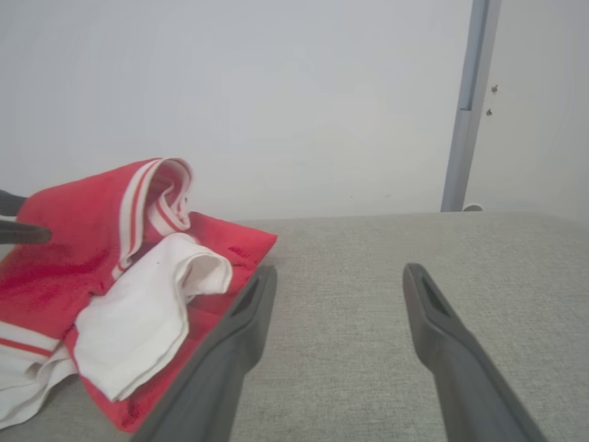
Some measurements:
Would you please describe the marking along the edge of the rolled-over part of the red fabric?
It has a white border with a thin red stripe running along it.

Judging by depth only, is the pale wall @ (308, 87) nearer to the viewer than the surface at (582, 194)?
yes

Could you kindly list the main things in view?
Red and white fabric, gripper fingers, a grey surface, a pale wall and a grey vertical strip

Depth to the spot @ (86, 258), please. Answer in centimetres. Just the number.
24.9

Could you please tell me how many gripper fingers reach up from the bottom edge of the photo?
Two fingers

